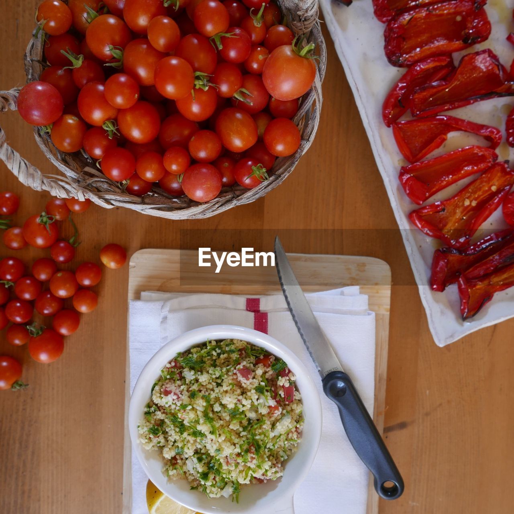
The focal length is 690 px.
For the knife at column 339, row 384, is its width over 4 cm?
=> no
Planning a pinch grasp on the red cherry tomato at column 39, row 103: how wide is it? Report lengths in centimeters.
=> 3.2 cm
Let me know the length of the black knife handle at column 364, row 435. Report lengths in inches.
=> 4.4 in
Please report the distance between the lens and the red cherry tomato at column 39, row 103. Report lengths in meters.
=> 0.481 m
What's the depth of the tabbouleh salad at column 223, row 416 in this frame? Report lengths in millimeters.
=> 508 mm
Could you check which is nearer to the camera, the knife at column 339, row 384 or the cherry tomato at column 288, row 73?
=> the cherry tomato
